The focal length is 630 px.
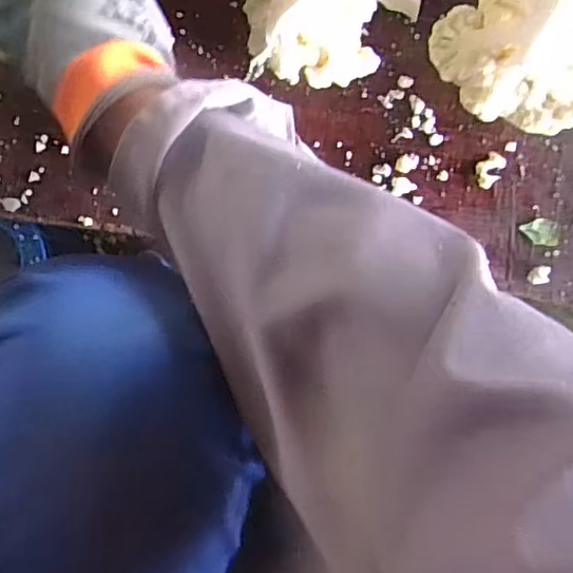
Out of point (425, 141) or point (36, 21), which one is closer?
point (36, 21)

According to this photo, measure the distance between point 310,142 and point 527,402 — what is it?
271 millimetres

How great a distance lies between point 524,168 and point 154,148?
29.0 cm

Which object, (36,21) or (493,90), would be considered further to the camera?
(493,90)

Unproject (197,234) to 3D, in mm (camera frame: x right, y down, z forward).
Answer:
(-39, -23, 272)

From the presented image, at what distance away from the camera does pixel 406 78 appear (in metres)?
0.429

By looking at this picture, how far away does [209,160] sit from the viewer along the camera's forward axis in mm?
274

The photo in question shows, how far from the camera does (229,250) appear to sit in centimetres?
26.4

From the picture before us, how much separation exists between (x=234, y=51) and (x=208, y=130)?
162 mm

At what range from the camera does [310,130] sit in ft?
1.398

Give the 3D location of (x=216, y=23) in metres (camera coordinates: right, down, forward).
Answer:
(-0.047, -0.177, 0.410)

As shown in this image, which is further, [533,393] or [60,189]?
[60,189]

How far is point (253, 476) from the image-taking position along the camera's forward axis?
300 millimetres

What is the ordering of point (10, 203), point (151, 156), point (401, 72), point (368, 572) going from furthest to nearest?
point (401, 72) → point (10, 203) → point (151, 156) → point (368, 572)

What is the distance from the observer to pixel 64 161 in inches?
15.63

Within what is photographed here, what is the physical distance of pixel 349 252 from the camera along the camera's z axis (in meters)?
0.241

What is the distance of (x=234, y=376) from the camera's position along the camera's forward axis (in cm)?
27.4

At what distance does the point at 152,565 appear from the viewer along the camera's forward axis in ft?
0.919

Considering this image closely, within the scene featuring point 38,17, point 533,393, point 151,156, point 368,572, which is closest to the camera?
point 533,393

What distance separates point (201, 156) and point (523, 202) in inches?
10.65

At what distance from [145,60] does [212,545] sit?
23.5 centimetres

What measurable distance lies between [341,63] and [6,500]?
0.306 metres

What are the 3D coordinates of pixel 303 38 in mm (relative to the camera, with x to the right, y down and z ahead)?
(11, -154, 383)
